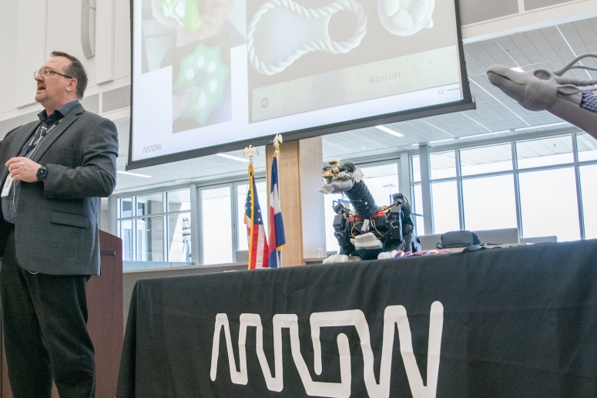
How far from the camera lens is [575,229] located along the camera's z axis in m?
10.1

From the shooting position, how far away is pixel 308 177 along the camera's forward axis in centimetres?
544

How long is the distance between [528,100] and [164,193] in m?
14.4

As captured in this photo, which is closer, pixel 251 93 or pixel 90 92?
pixel 251 93

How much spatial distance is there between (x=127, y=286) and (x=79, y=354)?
2530mm

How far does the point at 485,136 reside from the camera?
35.3 ft

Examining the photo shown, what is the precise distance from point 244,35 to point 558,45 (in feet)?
11.9

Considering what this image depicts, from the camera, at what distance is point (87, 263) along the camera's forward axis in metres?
2.00

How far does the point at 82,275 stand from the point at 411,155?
1013cm

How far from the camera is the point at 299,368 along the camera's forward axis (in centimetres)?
133

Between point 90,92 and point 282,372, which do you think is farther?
point 90,92

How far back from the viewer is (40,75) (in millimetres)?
2179

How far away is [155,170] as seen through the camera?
1267 cm

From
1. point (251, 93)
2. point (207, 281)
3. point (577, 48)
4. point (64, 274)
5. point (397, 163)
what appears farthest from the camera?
point (397, 163)

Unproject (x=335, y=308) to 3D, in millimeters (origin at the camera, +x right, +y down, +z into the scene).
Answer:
(81, 240, 1267)

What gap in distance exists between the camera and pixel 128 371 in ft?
6.04

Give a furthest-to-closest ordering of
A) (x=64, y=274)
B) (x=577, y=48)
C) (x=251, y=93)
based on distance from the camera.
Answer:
1. (x=577, y=48)
2. (x=251, y=93)
3. (x=64, y=274)

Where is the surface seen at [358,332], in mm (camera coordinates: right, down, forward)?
(126, 280, 1218)

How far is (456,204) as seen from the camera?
11.5 m

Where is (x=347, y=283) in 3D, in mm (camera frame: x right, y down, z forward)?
(105, 182, 1251)

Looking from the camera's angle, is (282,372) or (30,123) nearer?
(282,372)

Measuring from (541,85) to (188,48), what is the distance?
3.88 meters

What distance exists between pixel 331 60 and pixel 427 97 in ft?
2.58
